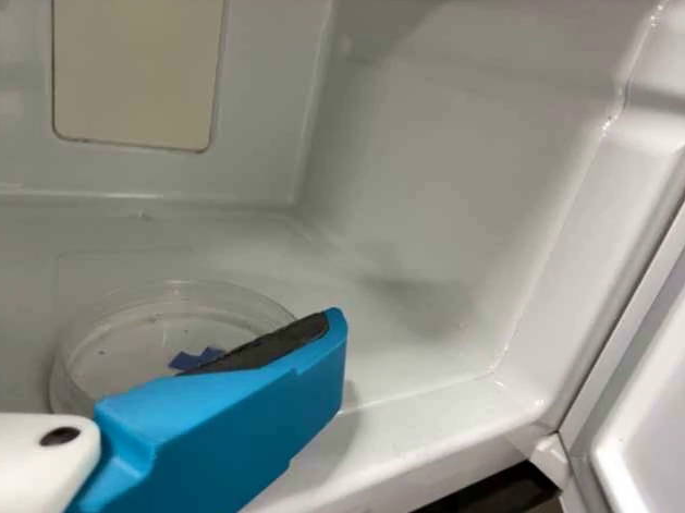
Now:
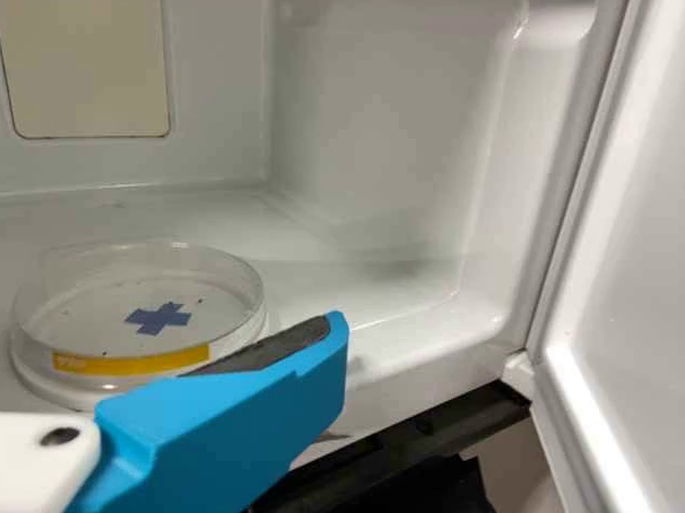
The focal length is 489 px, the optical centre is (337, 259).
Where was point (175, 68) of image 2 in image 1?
[225, 85]
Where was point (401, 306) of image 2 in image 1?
[439, 375]
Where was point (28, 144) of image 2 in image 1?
[63, 144]
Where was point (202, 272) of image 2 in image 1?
[243, 317]
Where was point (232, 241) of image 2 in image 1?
[264, 275]
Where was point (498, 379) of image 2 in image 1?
[526, 460]
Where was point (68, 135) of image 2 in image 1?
[105, 139]
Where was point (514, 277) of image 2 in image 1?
[563, 365]
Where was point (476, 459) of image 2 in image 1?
out of view
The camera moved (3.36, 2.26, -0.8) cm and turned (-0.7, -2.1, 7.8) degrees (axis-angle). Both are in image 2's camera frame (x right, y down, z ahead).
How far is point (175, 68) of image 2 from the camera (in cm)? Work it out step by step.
Match in image 1: (225, 85)
Lens distortion: small
Corrected for the turn = (225, 85) rotated by (0.7, 2.1, -7.8) degrees = (220, 95)
Disparity in x = 220 - 175 = 45 px
Pixels from centre = 220 - 337 = -117 px
Depth = (focal length * move right - pixels from centre * move ahead) / disparity = (489 * 3.36 - (-117) * (-0.8)) / 45 = (1643.04 - 93.6) / 45 = 1549.44 / 45 = 34.4 cm
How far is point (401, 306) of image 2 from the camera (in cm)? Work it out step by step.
Match in image 1: (439, 375)
Lens distortion: small
Corrected for the turn = (439, 375) rotated by (0.7, 2.1, -7.8) degrees = (472, 354)
Disparity in x = 472 - 401 = 71 px
Pixels from centre = 472 - 337 = 135 px
Depth = (focal length * move right - pixels from centre * move ahead) / disparity = (489 * 3.36 - 135 * (-0.8)) / 71 = (1643.04 - (-108)) / 71 = 1751.04 / 71 = 24.7 cm
